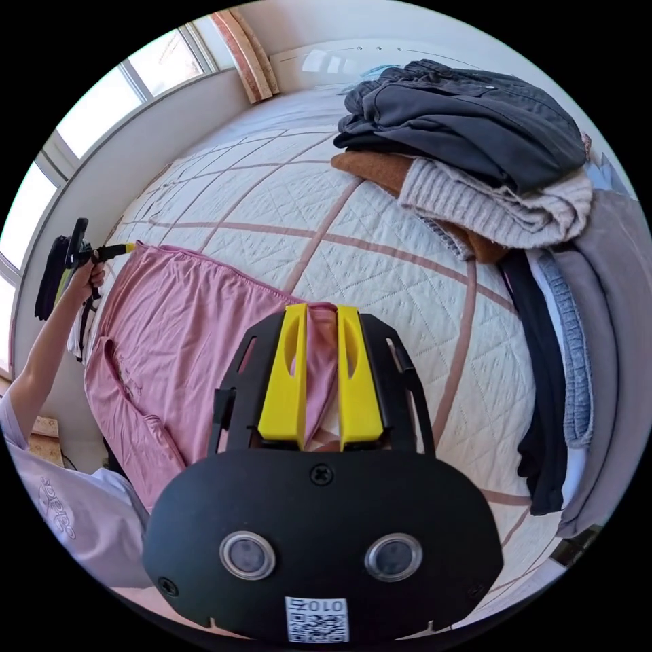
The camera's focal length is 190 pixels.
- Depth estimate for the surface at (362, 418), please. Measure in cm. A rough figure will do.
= 7
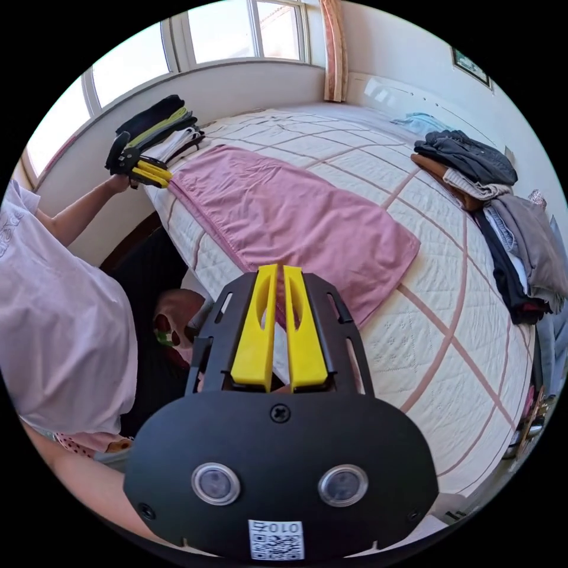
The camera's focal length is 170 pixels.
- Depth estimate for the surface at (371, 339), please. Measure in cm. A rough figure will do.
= 17
